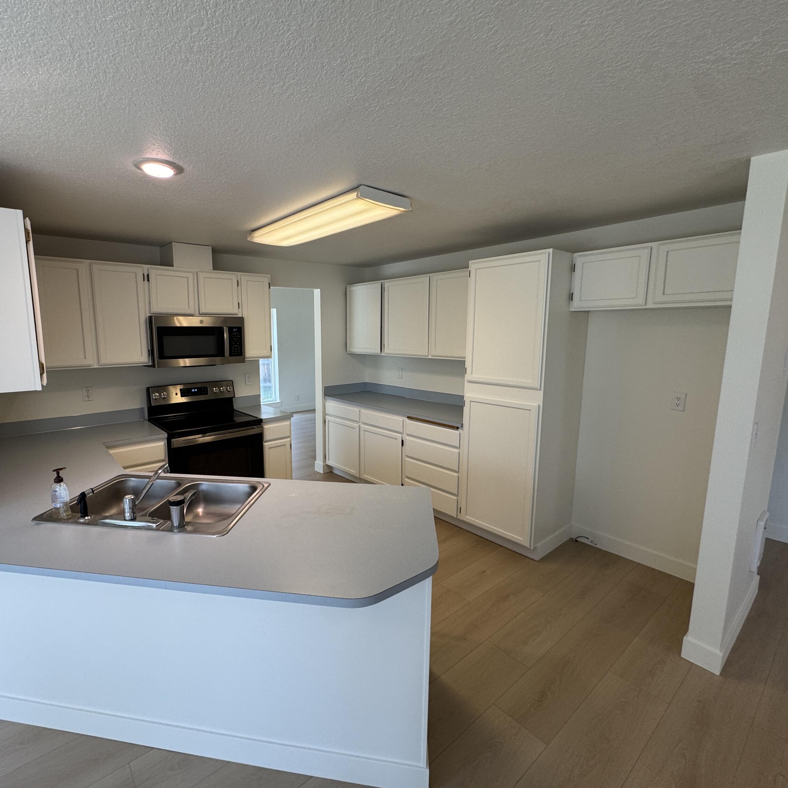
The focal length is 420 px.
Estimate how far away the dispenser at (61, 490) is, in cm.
172.9
